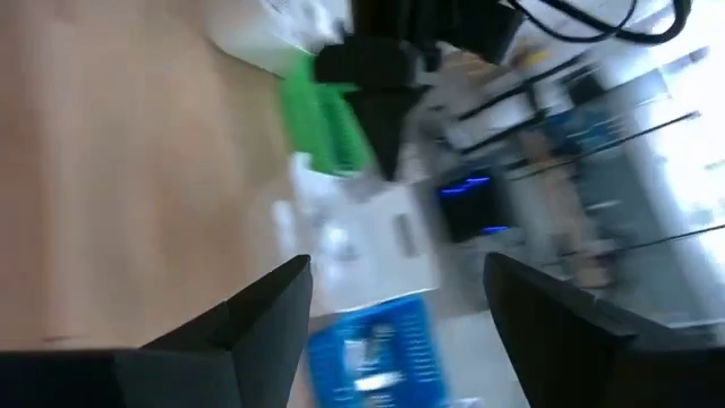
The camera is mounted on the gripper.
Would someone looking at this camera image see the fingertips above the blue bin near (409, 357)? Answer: yes
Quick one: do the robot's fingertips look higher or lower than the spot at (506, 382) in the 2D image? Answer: higher
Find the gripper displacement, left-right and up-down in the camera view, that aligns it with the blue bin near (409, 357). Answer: 3.3 cm right, 25.4 cm down
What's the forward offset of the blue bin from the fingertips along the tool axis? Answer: 23.3 cm
